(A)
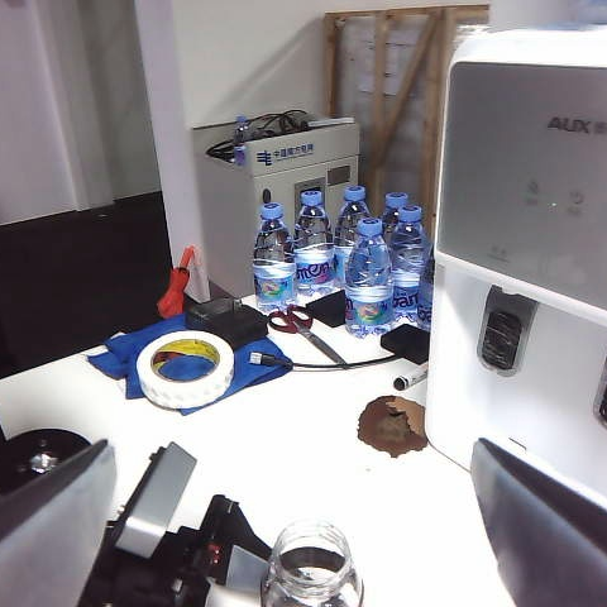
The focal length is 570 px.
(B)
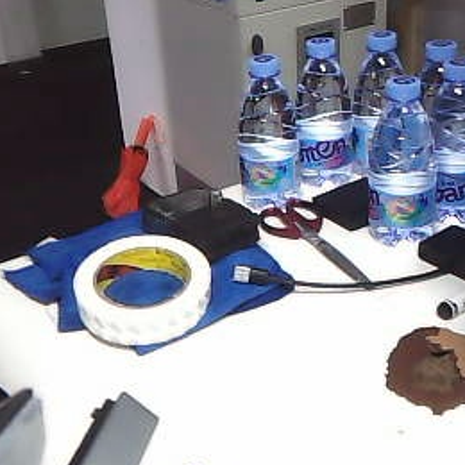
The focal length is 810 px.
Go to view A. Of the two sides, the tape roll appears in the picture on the left.
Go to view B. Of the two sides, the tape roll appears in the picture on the left.
